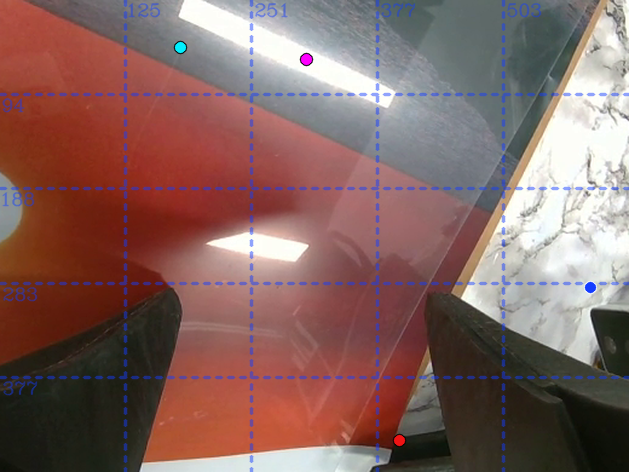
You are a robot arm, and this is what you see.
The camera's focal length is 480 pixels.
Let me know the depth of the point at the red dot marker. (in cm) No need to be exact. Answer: Approximately 25 cm.
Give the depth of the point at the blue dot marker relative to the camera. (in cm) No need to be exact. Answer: Approximately 33 cm.
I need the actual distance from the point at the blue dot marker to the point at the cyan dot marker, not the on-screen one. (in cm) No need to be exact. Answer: Approximately 31 cm.
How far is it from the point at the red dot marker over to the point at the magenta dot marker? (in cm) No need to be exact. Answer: Approximately 20 cm.
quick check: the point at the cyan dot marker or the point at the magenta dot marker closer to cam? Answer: The point at the cyan dot marker.
